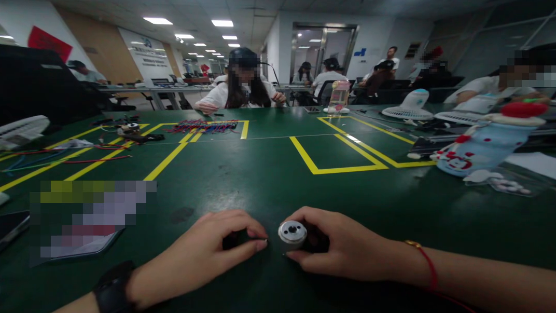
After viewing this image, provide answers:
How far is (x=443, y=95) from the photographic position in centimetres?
166.4

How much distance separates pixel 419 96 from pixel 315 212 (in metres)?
0.984

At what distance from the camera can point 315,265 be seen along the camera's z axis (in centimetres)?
16.9

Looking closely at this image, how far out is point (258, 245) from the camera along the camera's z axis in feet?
0.656

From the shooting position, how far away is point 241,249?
0.608ft

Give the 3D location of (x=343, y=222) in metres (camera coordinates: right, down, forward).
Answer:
(0.074, 0.100, 0.187)

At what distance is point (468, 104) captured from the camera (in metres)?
0.705

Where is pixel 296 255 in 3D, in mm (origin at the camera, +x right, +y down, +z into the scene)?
(20, 148, 183)

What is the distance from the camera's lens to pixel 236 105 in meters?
1.113

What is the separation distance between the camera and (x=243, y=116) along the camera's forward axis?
114.7cm

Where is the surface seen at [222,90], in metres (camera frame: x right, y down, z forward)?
(-0.389, -0.622, 1.108)

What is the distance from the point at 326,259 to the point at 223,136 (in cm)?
55.8

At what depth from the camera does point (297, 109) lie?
1.012 m

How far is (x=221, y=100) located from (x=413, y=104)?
3.716 feet

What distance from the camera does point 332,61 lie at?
2282mm
